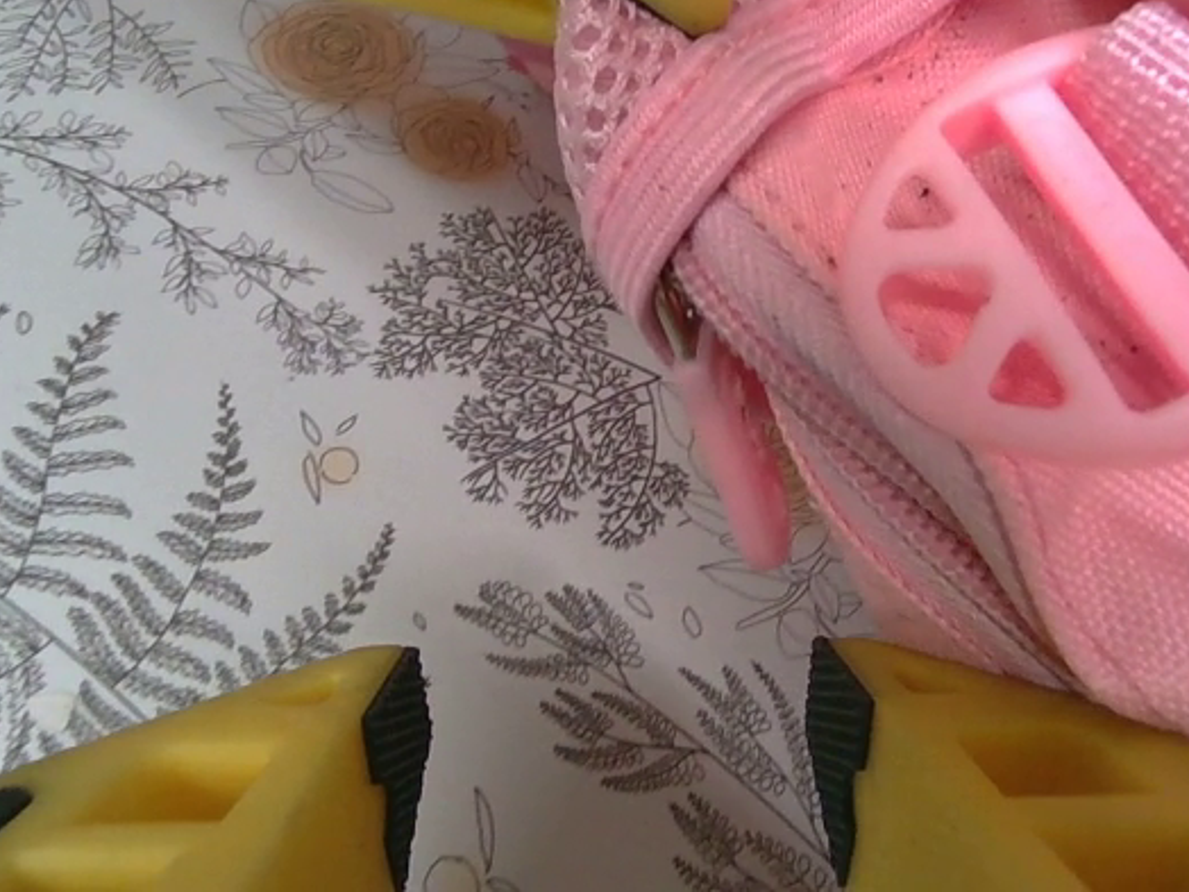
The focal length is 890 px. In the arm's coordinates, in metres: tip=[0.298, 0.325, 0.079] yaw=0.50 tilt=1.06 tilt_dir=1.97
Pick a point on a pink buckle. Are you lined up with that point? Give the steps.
Pink buckle: at (1031, 293)
Where the gripper would land if it went straight down: (547, 784)
Offset right in the image ≈ 0.022 m
Offset up in the image ≈ 0.015 m
Image right, in the arm's axes = (cos(yaw), sin(yaw)) = (cos(0.50), sin(0.50)) = (0.878, 0.479)
Image up, in the arm's axes = (-sin(yaw), cos(yaw)) = (-0.479, 0.878)
Move = offset right × image right + offset up × image up = 0.022 × (0.878, 0.479) + 0.015 × (-0.479, 0.878) = (0.012, 0.024) m
Goal = tip + move = (0.298, 0.325) + (0.012, 0.024) = (0.310, 0.349) m
Length of the move = √(0.012² + 0.024²) = 0.027 m
Lined up (within 0.02 m)? 0.027 ≥ 0.02, so no
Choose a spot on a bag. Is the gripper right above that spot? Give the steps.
Bag: at (1147, 554)
Where the gripper would land if it went straight down: (547, 784)
Offset right in the image ≈ 0.033 m
Offset up in the image ≈ 0.000 m
Image right, in the arm's axes = (cos(yaw), sin(yaw)) = (cos(0.50), sin(0.50)) = (0.878, 0.479)
Image up, in the arm's axes = (-sin(yaw), cos(yaw)) = (-0.479, 0.878)
Move = offset right × image right + offset up × image up = 0.033 × (0.878, 0.479) + 0.000 × (-0.479, 0.878) = (0.029, 0.016) m
Goal = tip + move = (0.298, 0.325) + (0.029, 0.016) = (0.327, 0.341) m
Length of the move = √(0.029² + 0.016²) = 0.033 m
Lined up (within 0.02 m)? 0.033 ≥ 0.02, so no
